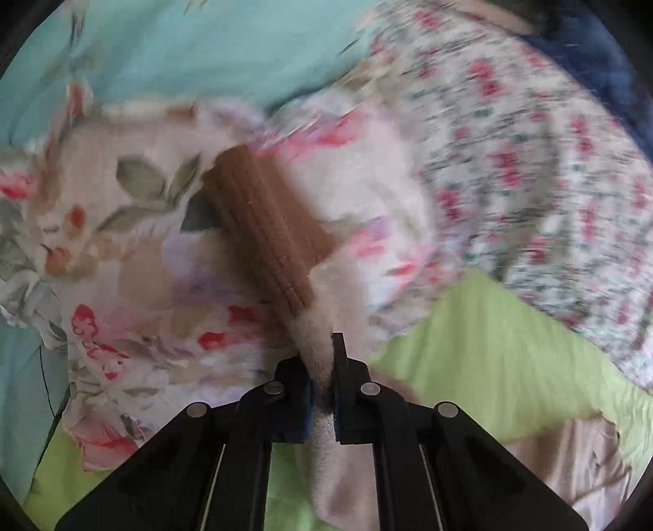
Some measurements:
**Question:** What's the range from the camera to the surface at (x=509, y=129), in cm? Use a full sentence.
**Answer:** Looking through the camera, the surface at (x=509, y=129) is about 20.0 centimetres away.

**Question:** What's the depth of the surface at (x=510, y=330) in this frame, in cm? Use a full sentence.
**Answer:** The camera sees the surface at (x=510, y=330) at a depth of 24.4 centimetres.

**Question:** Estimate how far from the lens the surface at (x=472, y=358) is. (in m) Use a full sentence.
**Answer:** The estimated depth of the surface at (x=472, y=358) from the camera is 0.214 metres.

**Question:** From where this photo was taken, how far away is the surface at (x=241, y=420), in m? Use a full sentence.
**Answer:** In camera coordinates, the surface at (x=241, y=420) has a depth of 0.063 metres.

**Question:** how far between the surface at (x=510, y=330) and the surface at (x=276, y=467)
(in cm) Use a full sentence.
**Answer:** A string stretched from the surface at (x=510, y=330) to the surface at (x=276, y=467) would measure 29.3 centimetres.

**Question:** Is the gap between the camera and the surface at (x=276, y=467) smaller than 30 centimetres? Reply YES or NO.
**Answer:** YES

